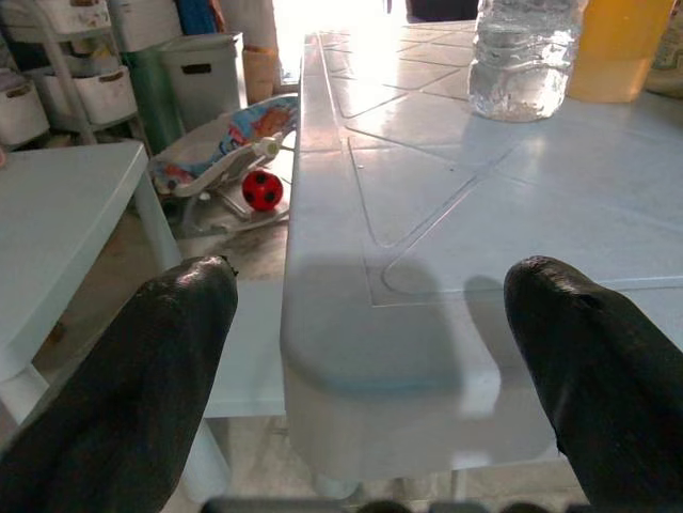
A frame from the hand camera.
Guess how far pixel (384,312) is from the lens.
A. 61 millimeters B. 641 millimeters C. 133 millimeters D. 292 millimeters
C
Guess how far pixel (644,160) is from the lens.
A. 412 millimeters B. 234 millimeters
B
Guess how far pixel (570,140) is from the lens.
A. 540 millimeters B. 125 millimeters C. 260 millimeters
C
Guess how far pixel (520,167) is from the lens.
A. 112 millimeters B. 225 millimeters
B
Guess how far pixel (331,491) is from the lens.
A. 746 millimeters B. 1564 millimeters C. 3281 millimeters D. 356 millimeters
A
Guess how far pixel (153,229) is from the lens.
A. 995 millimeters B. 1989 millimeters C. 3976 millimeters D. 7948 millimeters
A
